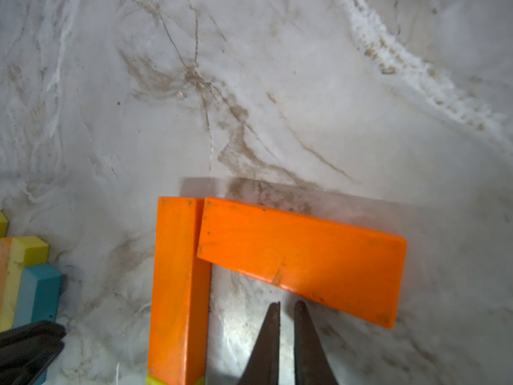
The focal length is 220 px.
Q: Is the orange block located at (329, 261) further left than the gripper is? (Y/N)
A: N
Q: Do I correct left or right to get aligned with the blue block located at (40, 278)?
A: My answer: left.
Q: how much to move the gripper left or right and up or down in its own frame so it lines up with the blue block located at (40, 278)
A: The gripper should go 19.7cm left and 4.6cm down.
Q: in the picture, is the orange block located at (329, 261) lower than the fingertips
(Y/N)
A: N.
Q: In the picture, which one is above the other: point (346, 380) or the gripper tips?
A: In the picture, the gripper tips are above point (346, 380).
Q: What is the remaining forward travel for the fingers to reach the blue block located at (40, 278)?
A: Roughly 5.9cm ahead of the tips.
